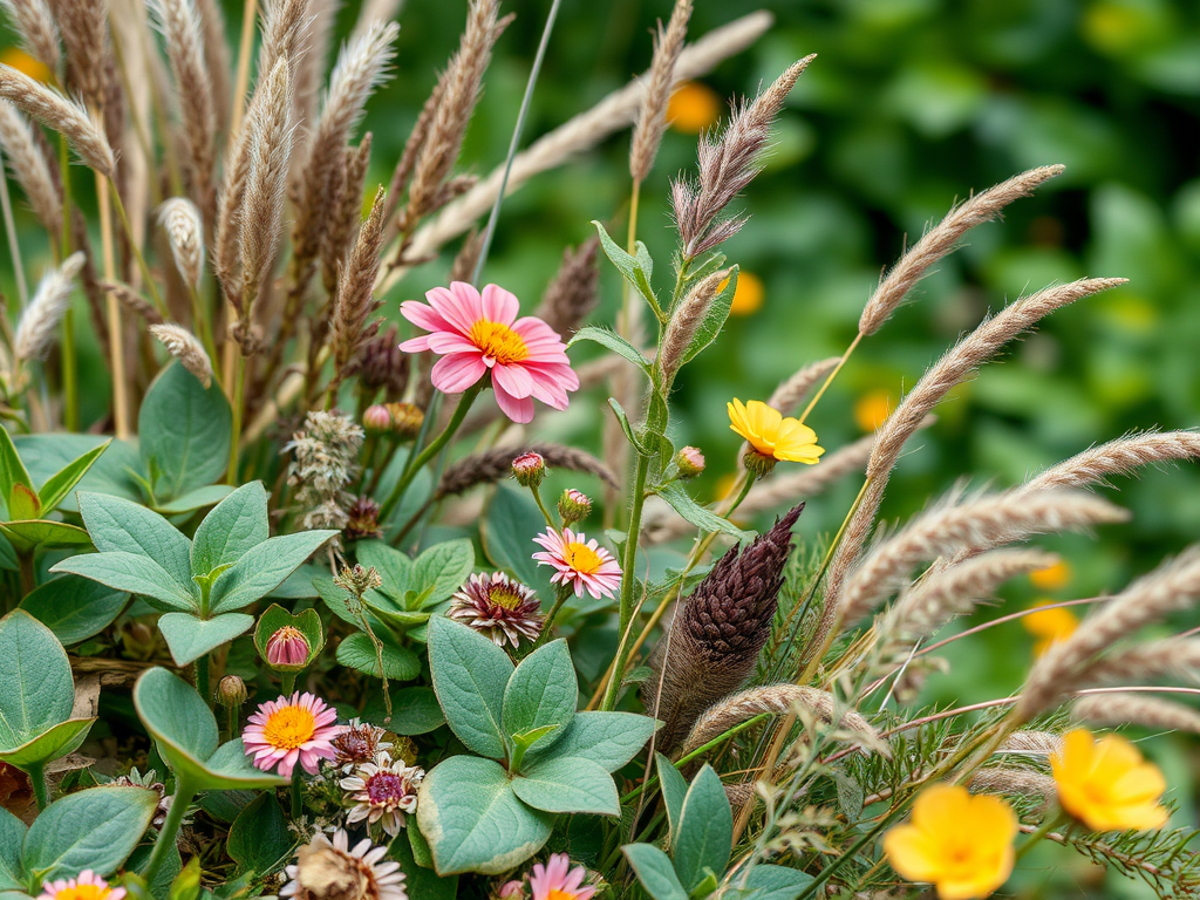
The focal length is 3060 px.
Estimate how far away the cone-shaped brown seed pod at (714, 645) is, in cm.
91.0
